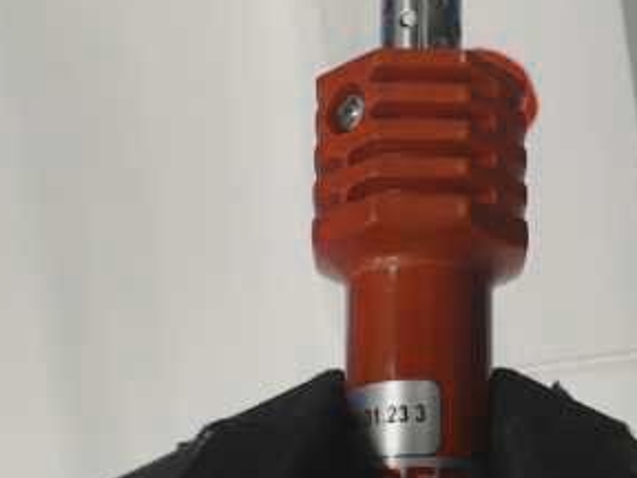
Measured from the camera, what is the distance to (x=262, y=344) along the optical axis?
10.84 inches

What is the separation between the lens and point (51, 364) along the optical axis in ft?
0.914

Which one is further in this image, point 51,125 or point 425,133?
point 51,125

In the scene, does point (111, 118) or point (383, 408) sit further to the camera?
point (111, 118)

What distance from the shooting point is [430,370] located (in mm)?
152

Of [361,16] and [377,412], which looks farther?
[361,16]

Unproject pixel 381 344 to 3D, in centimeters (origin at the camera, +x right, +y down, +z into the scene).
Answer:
(0.7, 1.1, 15.3)

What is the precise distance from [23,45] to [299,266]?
0.070m

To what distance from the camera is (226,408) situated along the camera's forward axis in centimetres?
27.4

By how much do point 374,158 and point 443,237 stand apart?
1.2cm

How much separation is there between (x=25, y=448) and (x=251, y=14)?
0.094m

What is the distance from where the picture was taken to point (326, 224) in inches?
6.20

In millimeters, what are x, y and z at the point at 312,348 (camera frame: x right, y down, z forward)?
(-1, 21, 274)

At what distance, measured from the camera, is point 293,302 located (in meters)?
0.276

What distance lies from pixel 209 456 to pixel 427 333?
0.139 ft

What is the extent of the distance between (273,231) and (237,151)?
0.056 feet

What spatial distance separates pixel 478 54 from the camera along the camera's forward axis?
0.522 feet

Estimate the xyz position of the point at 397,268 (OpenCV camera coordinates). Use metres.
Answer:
(0.008, 0.003, 0.155)

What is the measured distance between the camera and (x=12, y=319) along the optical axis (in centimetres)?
28.1

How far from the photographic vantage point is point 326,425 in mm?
137
